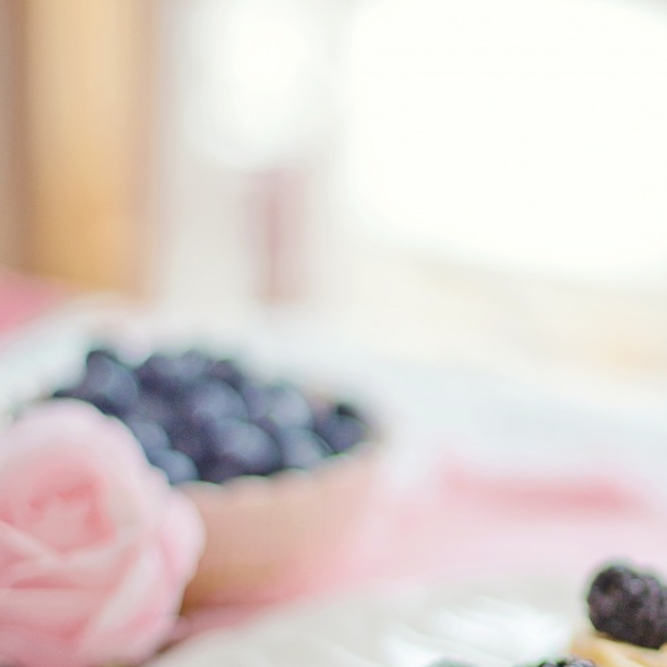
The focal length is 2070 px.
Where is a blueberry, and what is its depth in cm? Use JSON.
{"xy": [240, 452], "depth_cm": 54.1}
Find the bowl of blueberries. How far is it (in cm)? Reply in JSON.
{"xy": [246, 464], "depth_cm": 54.3}
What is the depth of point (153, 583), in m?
0.493
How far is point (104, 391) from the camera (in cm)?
53.7
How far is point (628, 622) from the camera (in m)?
0.478
